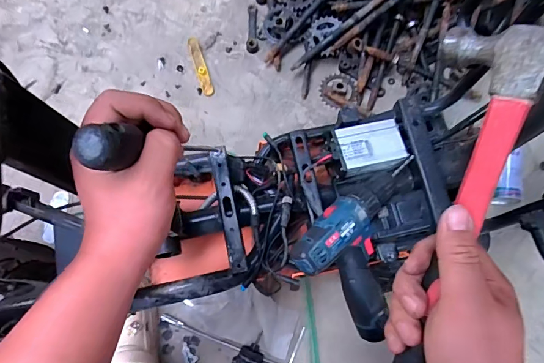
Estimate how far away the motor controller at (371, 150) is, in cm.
56.3
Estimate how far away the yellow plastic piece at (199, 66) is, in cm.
88.3
